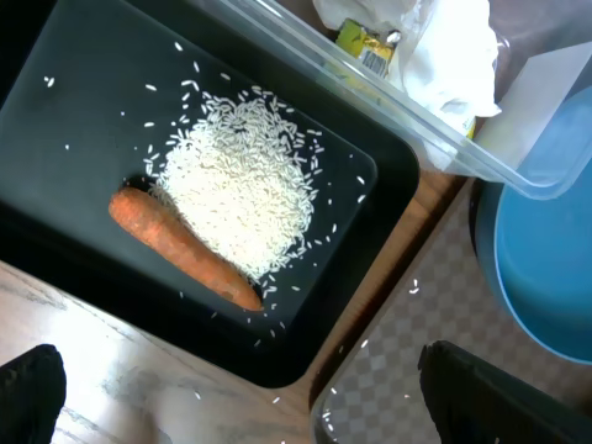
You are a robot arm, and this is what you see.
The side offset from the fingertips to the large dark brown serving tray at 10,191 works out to 6.1 inches left.
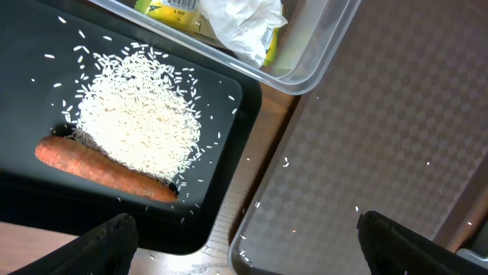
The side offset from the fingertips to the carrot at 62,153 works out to 6.1 inches left.
